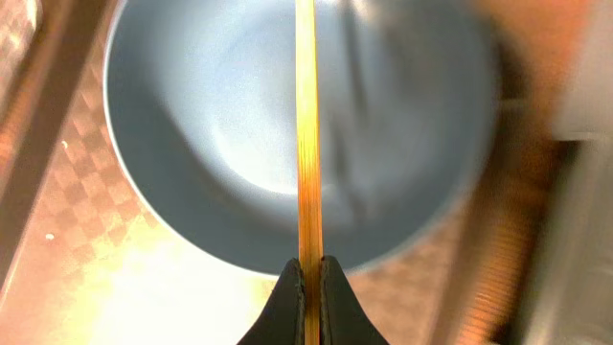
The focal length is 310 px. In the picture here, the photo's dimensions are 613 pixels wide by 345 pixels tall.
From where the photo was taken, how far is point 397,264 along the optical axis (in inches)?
8.41

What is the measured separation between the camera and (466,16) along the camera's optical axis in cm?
16.7

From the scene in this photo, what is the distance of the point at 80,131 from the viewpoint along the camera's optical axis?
0.652 feet

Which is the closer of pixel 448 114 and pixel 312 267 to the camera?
pixel 312 267

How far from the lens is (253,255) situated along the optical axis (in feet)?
0.56

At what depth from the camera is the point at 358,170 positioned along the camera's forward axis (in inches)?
8.40

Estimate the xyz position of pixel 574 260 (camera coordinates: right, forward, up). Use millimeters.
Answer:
(163, 185, -54)

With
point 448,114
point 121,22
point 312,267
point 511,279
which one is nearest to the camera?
point 312,267

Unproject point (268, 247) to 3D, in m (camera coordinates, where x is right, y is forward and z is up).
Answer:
(-0.021, 0.182, -0.045)

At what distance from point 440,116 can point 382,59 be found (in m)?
0.06

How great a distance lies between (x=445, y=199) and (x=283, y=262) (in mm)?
95

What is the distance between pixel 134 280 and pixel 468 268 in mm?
226

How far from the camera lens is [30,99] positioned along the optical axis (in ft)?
0.64

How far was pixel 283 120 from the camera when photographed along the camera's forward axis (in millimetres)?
207

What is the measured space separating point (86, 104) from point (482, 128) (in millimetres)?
240

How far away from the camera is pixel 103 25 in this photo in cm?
20.1

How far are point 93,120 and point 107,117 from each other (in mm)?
63

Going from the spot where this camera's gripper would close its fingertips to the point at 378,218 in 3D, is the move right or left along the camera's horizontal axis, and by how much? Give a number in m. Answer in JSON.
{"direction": "right", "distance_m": 0.046}

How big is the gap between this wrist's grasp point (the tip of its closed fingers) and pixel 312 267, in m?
0.006

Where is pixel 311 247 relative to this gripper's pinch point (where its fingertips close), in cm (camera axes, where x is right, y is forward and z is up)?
(0.3, 0.1, 1.1)

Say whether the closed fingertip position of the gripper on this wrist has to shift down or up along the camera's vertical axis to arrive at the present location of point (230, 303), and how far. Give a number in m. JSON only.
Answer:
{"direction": "down", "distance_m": 0.053}

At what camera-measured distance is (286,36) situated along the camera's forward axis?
0.20 metres

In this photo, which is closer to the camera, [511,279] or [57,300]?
[57,300]

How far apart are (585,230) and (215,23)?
257mm

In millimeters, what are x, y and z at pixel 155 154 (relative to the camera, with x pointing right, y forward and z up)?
(-83, 173, 9)

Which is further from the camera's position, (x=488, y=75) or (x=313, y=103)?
(x=488, y=75)

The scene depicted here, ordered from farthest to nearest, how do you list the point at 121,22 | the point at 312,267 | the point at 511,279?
the point at 511,279, the point at 121,22, the point at 312,267
